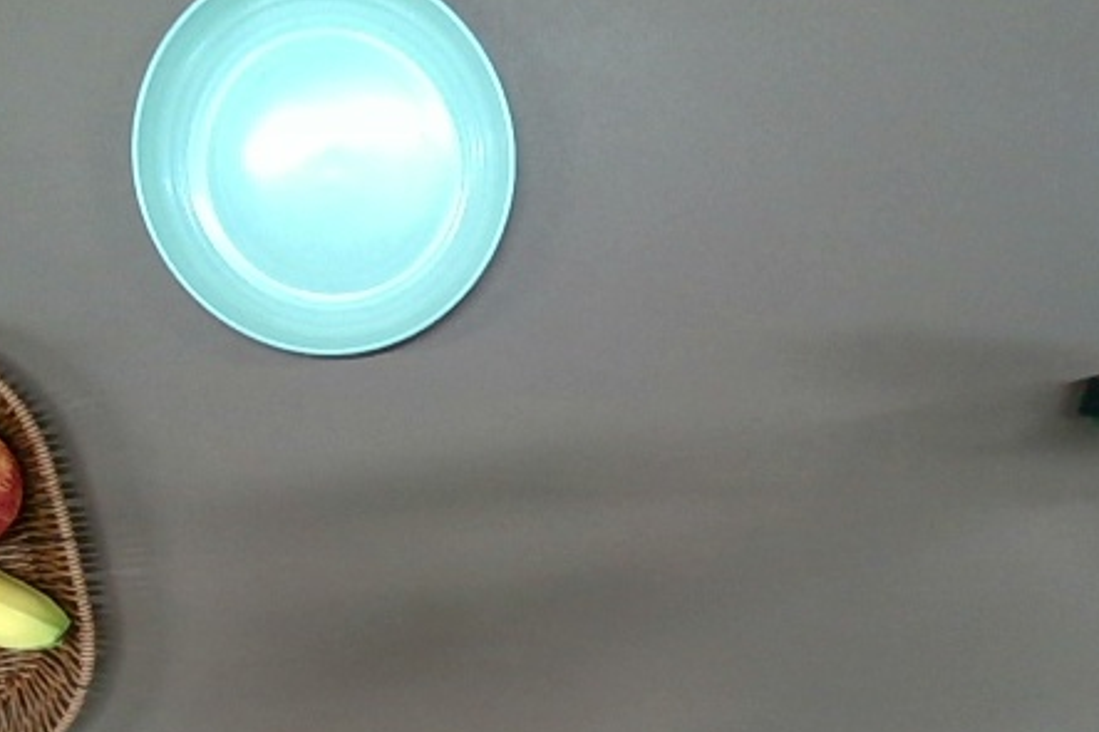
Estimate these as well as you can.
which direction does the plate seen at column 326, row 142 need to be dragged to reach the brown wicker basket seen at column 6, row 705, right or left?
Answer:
left
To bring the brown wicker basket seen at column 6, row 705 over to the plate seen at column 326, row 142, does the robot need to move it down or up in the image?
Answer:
up
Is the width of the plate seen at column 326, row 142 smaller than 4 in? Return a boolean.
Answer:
false
